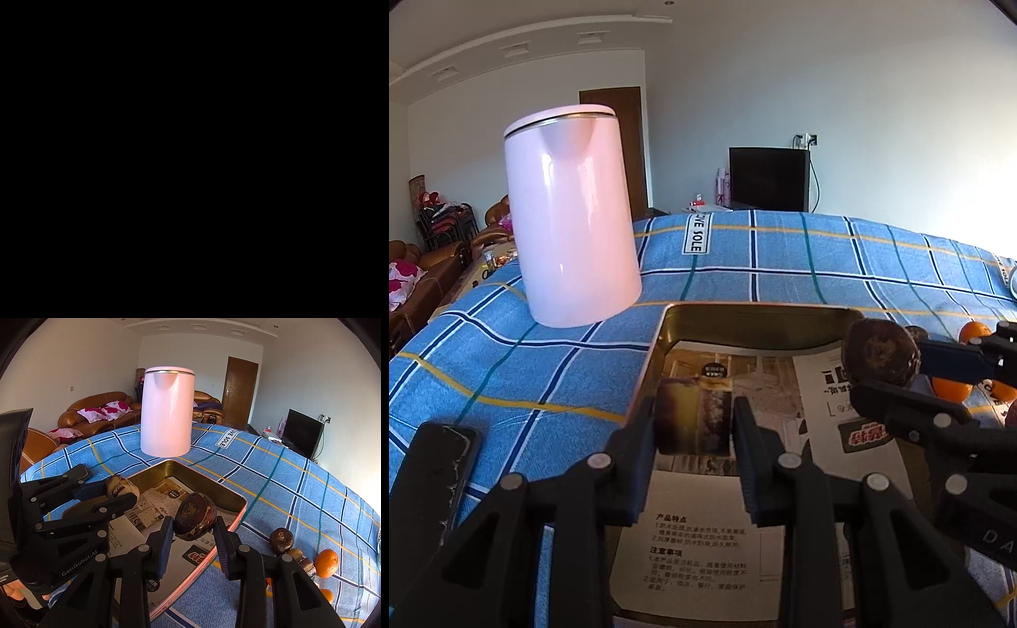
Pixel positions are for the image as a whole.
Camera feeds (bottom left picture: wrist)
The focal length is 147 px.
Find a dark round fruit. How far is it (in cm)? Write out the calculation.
Position in the image: (195, 516)
Opposite edges: (183, 539), (206, 495)
Size in the image = sqrt((206 - 183)**2 + (539 - 495)**2) = 50 px
True size ~ 3.9 cm
Distance = focal length * true size / size in the image = 147 * 3.9 / 50 = 11.5 cm
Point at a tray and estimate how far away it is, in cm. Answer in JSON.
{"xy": [235, 521], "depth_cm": 15.2}
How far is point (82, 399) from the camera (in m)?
1.665
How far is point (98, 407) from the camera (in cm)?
194.8
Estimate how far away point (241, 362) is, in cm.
290.3
